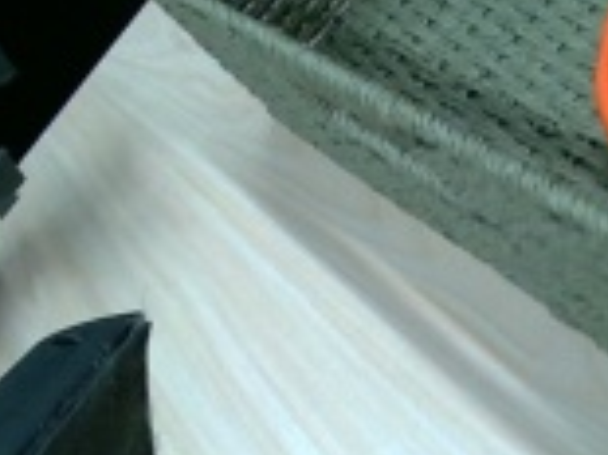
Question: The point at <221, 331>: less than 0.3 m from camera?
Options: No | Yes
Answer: No

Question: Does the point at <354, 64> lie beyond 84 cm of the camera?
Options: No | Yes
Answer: No

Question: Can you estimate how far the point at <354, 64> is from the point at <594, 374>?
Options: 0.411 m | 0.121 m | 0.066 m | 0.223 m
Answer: 0.223 m

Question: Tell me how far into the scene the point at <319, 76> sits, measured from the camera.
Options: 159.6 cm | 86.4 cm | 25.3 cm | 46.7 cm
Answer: 25.3 cm

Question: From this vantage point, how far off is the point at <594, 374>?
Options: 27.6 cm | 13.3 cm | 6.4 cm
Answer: 27.6 cm

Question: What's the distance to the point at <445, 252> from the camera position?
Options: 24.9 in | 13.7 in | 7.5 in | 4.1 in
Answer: 13.7 in

